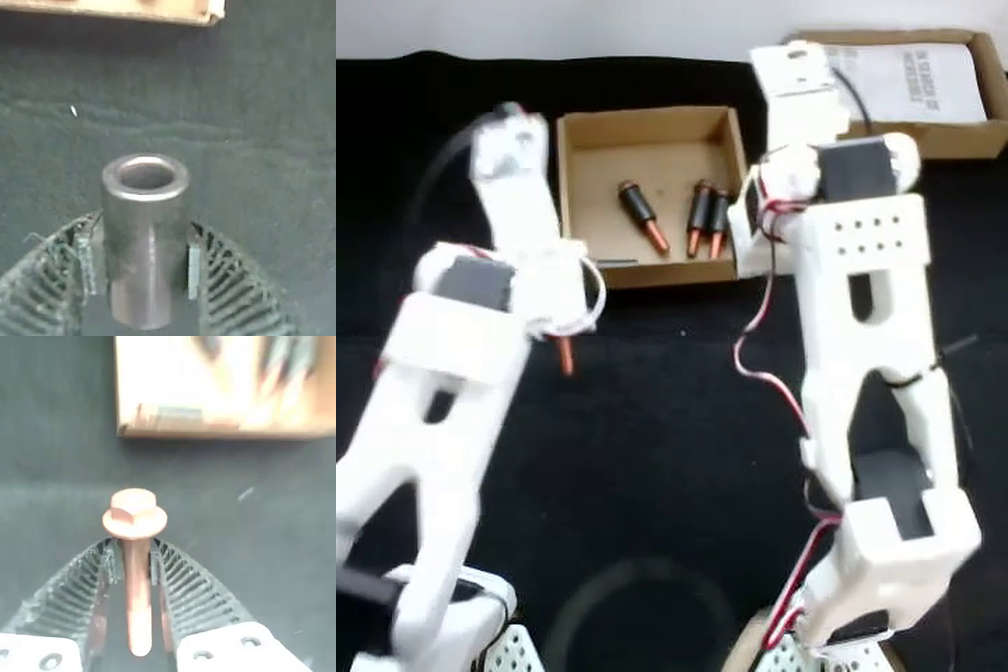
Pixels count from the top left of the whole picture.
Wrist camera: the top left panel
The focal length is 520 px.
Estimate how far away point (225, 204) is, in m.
0.266
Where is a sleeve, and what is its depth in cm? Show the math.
Position in the image: (148, 244)
Opposite edges: (145, 154), (145, 329)
Apparent span = 329 - 154 = 175 px
True span ≈ 4.2 cm
Distance from the camera = focal length * true span / apparent span = 520 * 4.2 / 175 = 12.5 cm
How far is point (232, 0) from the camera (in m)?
0.254
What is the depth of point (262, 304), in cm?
9.8
